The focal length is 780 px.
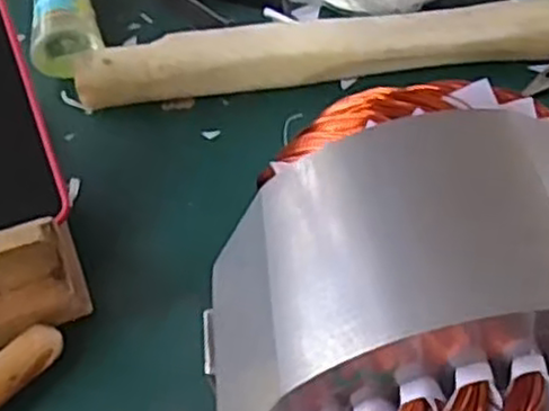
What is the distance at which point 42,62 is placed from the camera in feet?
1.850

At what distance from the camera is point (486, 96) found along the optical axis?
0.813 feet

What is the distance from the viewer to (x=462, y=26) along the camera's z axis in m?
0.519

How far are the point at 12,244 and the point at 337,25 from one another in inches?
10.25

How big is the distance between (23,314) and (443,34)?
1.021ft

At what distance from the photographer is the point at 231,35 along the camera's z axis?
0.534m

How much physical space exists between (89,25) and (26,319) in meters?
0.253

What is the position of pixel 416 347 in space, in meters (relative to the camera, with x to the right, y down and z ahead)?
(0.037, 0.036, 0.199)

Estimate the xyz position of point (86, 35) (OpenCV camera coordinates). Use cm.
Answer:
(-13.4, -12.3, 58.0)

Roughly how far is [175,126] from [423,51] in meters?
0.173

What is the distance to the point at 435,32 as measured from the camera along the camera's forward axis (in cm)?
51.6

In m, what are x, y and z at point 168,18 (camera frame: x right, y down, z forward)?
(-0.080, -0.144, 0.613)

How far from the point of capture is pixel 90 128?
21.23 inches

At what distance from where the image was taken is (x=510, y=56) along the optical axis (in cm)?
50.9

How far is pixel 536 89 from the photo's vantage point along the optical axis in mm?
501

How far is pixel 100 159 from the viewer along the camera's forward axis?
1.717 feet
